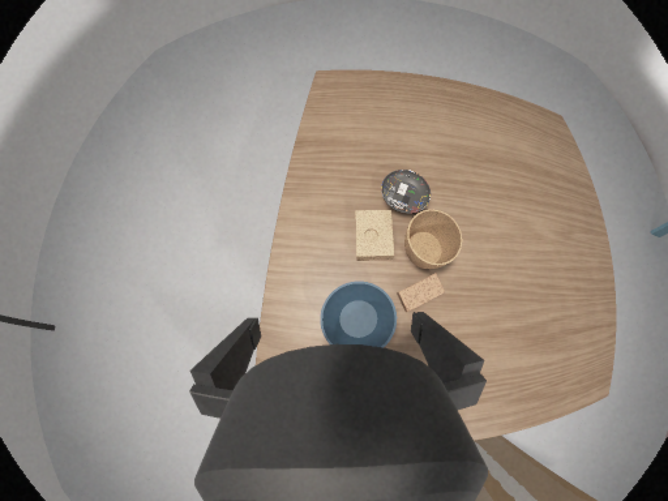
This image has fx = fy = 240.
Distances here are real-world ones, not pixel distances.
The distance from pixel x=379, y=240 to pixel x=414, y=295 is 3.9 inches.
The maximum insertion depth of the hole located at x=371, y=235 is 0.2 inches.
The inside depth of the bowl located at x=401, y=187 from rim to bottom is 0.6 inches.
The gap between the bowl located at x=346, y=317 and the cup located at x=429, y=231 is 2.4 inches.
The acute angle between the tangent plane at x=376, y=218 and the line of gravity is 90°.
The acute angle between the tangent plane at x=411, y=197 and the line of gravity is 89°.
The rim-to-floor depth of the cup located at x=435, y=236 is 2.4 inches.
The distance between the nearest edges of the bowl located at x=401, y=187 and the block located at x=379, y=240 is 0.3 inches.
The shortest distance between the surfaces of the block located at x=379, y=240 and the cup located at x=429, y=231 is 0.7 inches.
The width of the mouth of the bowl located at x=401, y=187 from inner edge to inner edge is 3.3 inches.
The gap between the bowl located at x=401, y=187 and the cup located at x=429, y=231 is 0.9 inches.
